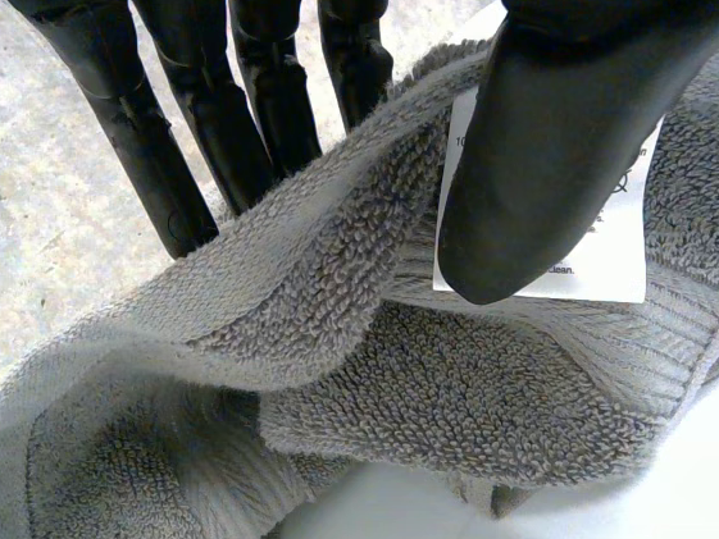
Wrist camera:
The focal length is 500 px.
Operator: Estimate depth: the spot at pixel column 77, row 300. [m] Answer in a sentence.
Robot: The camera is 0.577 m from the spot at pixel column 77, row 300.
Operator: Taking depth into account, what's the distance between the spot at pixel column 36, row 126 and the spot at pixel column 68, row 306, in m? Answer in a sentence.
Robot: I get 0.207 m.
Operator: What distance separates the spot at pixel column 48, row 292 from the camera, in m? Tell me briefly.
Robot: About 0.560 m.
